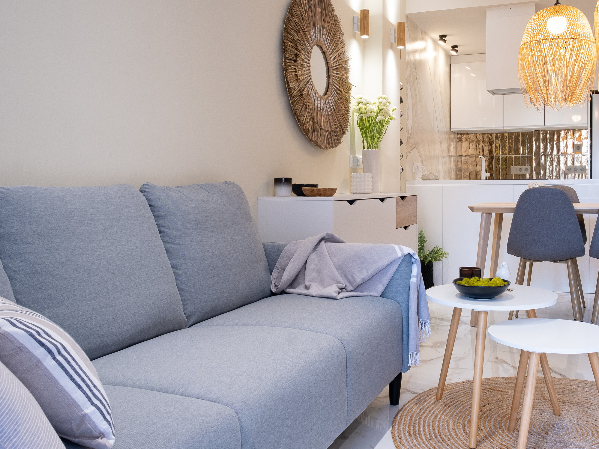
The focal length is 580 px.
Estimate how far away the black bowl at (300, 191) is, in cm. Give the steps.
Edges: (291, 186), (317, 186)
Physical size ≈ 13.5 cm
Size in the image = 317 - 291 = 26 px
Distance = focal length × physical size / size in the image = 580 × 13.5 / 26 = 301.2 cm
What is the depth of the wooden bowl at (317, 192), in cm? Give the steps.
Edges: (302, 191), (336, 191)
Physical size ≈ 16.5 cm
Size in the image = 336 - 302 = 34 px
Distance = focal length × physical size / size in the image = 580 × 16.5 / 34 = 281.5 cm
